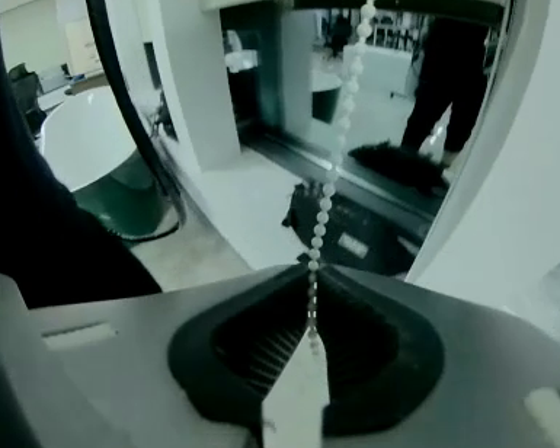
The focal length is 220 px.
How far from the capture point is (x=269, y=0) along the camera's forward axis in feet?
1.74

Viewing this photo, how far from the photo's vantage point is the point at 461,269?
166 millimetres

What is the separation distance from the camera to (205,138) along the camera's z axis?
71.8 centimetres

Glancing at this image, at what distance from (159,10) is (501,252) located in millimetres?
808

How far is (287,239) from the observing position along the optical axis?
585 millimetres

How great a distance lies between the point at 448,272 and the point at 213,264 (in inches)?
38.07

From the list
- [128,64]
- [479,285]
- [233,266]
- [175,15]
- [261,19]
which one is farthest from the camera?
[128,64]

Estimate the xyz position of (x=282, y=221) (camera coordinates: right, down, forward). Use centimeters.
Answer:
(0.7, -0.5, 56.3)

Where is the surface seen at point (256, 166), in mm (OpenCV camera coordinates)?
(-88, -204, 780)

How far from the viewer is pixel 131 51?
133.9 cm

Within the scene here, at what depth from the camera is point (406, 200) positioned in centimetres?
60.9

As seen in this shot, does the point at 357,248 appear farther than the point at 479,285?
Yes

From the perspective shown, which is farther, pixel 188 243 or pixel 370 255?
pixel 188 243

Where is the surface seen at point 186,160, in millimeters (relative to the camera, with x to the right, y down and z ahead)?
(-382, -237, 847)

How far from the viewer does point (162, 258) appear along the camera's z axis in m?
1.08

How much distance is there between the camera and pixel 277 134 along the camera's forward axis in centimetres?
90.2

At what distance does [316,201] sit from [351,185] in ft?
0.63

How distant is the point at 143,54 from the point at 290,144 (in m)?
1.74

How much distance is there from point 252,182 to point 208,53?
435mm

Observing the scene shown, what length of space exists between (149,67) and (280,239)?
2.02 metres

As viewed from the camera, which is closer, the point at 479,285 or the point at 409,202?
the point at 479,285

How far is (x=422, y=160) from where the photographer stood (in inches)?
25.14

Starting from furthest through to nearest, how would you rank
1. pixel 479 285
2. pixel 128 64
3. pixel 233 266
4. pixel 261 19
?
pixel 128 64 > pixel 233 266 > pixel 261 19 > pixel 479 285
